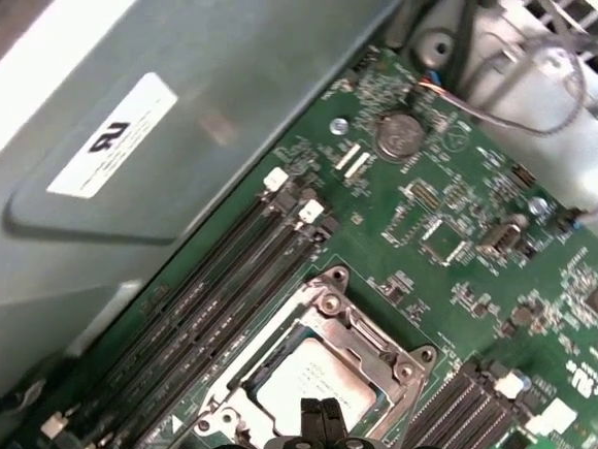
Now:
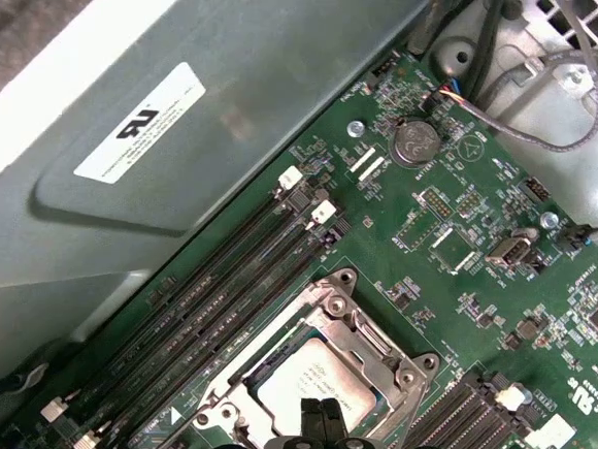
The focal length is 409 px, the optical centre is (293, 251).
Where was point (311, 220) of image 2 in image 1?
[300, 220]
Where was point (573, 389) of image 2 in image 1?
[572, 373]
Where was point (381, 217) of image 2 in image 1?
[370, 212]
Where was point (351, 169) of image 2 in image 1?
[336, 167]
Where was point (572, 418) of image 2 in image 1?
[573, 402]
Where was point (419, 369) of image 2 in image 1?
[416, 362]
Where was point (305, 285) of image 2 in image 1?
[298, 285]
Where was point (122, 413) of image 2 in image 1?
[123, 424]
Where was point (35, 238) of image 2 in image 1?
[15, 257]
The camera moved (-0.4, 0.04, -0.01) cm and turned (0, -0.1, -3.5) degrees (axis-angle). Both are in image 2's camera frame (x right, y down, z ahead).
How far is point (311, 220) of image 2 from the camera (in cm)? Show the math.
Match in image 1: (300, 220)
Lens distortion: small
Corrected for the turn = (300, 220) rotated by (0, 0.1, 3.5) degrees = (303, 221)
Shift in x = 303 - 311 = -8 px, too small to triangulate
Estimated depth ~ 18.2 cm
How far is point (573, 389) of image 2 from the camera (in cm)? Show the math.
Match in image 1: (572, 373)
Lens distortion: small
Corrected for the turn = (572, 373) rotated by (0, 0.1, 3.5) degrees = (565, 390)
Shift in x = 565 - 573 = -8 px, too small to triangulate
Estimated depth ~ 19.2 cm
